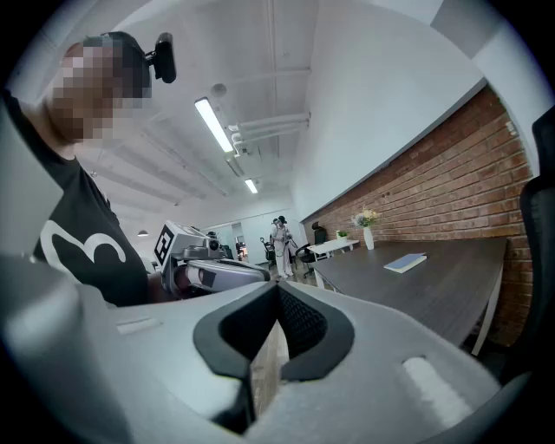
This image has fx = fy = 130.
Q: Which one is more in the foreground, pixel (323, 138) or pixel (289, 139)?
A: Pixel (323, 138).
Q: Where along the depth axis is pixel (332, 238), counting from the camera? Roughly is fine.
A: 263 centimetres.
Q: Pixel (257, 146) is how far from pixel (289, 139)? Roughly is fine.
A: 73 centimetres.
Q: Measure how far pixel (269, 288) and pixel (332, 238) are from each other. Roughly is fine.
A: 280 centimetres.
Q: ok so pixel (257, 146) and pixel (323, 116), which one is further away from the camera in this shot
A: Pixel (257, 146).
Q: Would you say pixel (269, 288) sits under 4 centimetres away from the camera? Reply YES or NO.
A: NO.
